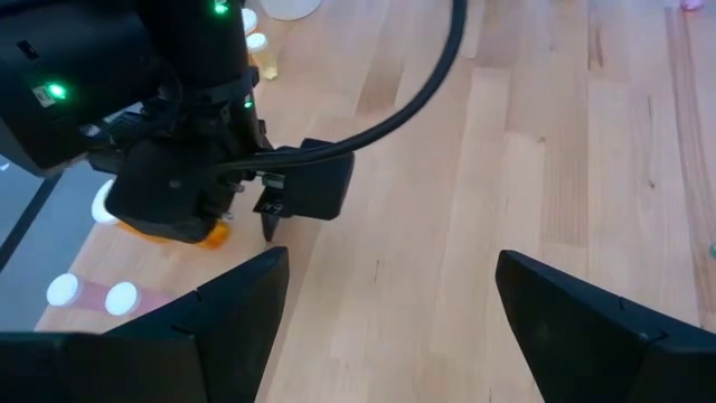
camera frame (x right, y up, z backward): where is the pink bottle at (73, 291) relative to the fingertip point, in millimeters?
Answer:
[-252, -54, -191]
